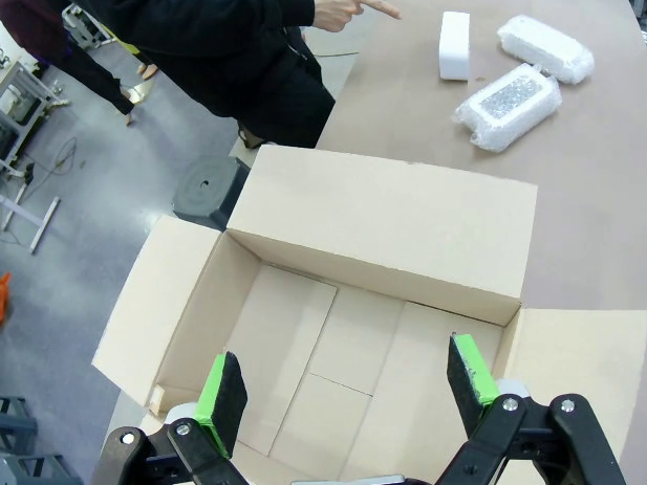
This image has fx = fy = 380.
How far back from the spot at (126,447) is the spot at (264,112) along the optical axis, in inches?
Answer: roughly 26.8 inches
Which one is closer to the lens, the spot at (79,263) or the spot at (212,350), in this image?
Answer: the spot at (212,350)
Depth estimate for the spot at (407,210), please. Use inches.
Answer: roughly 15.2 inches
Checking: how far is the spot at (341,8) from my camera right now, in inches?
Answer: roughly 21.3 inches
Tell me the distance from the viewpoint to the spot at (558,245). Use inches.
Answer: roughly 16.6 inches
